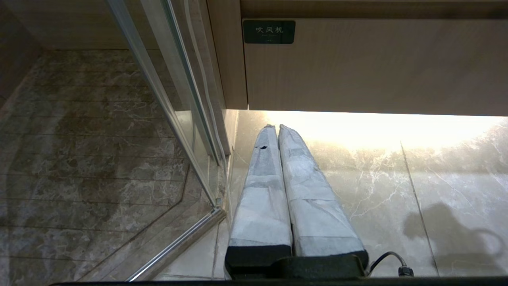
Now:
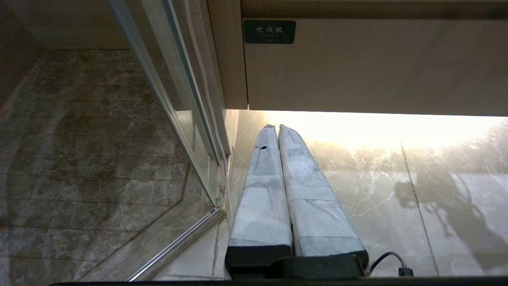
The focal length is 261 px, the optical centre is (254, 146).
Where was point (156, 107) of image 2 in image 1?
[156, 107]
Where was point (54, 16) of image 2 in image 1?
[54, 16]
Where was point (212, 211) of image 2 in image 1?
[212, 211]
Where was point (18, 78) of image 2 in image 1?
[18, 78]
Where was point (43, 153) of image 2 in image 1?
[43, 154]
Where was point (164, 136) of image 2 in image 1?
[164, 136]
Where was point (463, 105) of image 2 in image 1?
[463, 105]
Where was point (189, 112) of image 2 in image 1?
[189, 112]
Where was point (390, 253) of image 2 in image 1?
[390, 253]
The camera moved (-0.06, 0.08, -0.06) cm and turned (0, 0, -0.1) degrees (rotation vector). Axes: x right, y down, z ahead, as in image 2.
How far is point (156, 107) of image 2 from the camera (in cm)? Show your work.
Same point in image 1: (156, 107)
Lens distortion: small
With the camera's turn undone = (156, 107) rotated by (0, 0, 0.1) degrees = (156, 107)
Shift in x = 156 − 156 = 0 px, too small to triangulate
Depth ≈ 95.1 cm
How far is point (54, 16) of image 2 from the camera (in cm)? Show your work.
Same point in image 1: (54, 16)
Lens distortion: small
With the camera's turn undone = (54, 16) rotated by (0, 0, 0.1) degrees = (54, 16)
Shift in x = 54 − 54 = 0 px, too small to triangulate
Depth ≈ 100.1 cm
